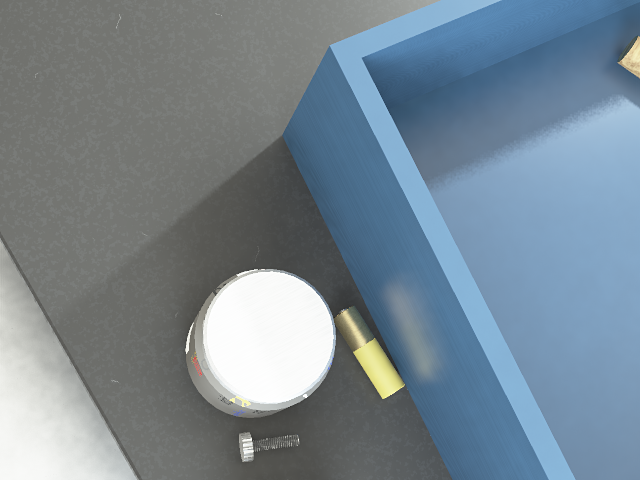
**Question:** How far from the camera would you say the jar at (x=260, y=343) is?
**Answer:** Approximately 68.6 cm.

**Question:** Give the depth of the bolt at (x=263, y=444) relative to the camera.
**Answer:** Approximately 75.5 cm.

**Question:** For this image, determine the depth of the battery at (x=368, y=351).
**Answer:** Approximately 77.7 cm.

